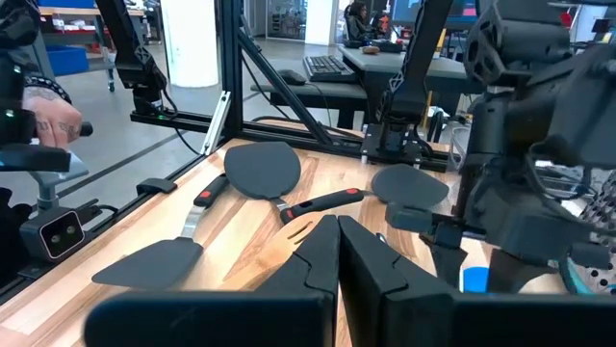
Need depth of the surface at (x=131, y=150) from the camera.
a) 2.62 meters
b) 1.45 meters
c) 4.76 meters
d) 8.63 meters
Answer:
a
Give me the depth of the surface at (x=324, y=45).
a) 1.32 meters
b) 2.47 meters
c) 8.62 meters
d) 4.61 meters
Answer:
d
depth of the surface at (x=321, y=18)
a) 13.92 meters
b) 24.58 meters
c) 7.88 meters
d) 4.46 meters
Answer:
d
Which one is more in the foreground, the surface at (x=403, y=268) or the surface at (x=263, y=16)?
a) the surface at (x=263, y=16)
b) the surface at (x=403, y=268)
Answer:
b
Which has the larger distance to the camera, the surface at (x=327, y=81) or the surface at (x=235, y=246)?
a) the surface at (x=327, y=81)
b) the surface at (x=235, y=246)
Answer:
a
I'd like to know the distance between the surface at (x=131, y=150) and the surface at (x=321, y=18).
a) 3.21 meters
b) 1.53 meters
Answer:
a
